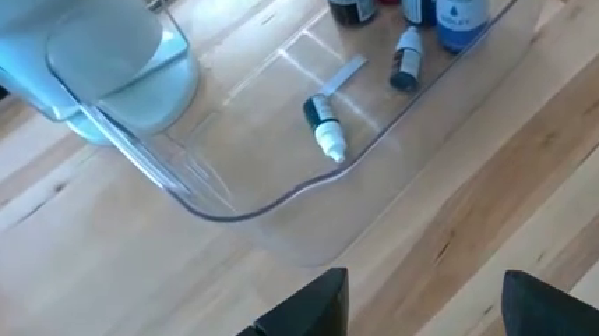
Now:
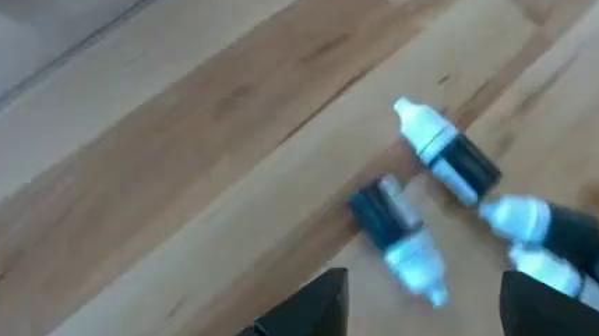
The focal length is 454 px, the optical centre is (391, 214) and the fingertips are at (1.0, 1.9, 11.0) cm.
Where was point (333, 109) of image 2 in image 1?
out of view
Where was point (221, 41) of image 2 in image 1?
[532, 110]
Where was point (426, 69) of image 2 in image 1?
out of view
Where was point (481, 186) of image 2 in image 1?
out of view
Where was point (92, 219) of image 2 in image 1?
[486, 212]
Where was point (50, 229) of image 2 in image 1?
[466, 219]
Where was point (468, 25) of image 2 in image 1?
out of view
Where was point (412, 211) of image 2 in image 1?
out of view
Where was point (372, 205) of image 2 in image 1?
out of view
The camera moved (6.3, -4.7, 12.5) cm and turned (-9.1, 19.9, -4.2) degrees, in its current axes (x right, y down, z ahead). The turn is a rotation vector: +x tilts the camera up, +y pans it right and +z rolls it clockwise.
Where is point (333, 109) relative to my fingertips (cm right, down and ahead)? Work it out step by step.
In image 1: out of view, so can't triangulate
Depth ≈ 18.2 cm
Right of the camera = (x - centre x) · depth / focal length = (333 - 391) · 18.2 / 454 = -2.3 cm
Down from the camera = (y - centre y) · depth / focal length = (109 - 214) · 18.2 / 454 = -4.2 cm
Offset = (right, down, depth) - fingertips = (-2.3, -4.2, 18.2) - (1.0, 1.9, 11.0) = (-3.3, -6.1, 7.2) cm
Between the fingers? no
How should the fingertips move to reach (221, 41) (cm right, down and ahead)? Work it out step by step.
In image 1: (532, 110)
Lens distortion: small
With the camera's turn undone = (532, 110) rotated by (9.1, -19.9, 4.2) degrees = (382, 42)
Shift in x = 382 - 221 = 161 px
Pixels from centre = 382 - 391 = -9 px
Depth = (focal length · move right - pixels from centre · move ahead) / shift = (454 · 6.3 - (-9) · 12.5) / 161 = (2860.2 - (-112.5)) / 161 = 2972.7 / 161 = 18.5 cm
Right of the camera = (x - centre x) · depth / focal length = (221 - 391) · 18.5 / 454 = -6.9 cm
Down from the camera = (y - centre y) · depth / focal length = (41 - 214) · 18.5 / 454 = -7.0 cm
Offset = (right, down, depth) - fingertips = (-6.9, -7.0, 18.5) - (1.0, 1.9, 11.0) = (-7.9, -8.9, 7.5) cm
Between the fingers? no
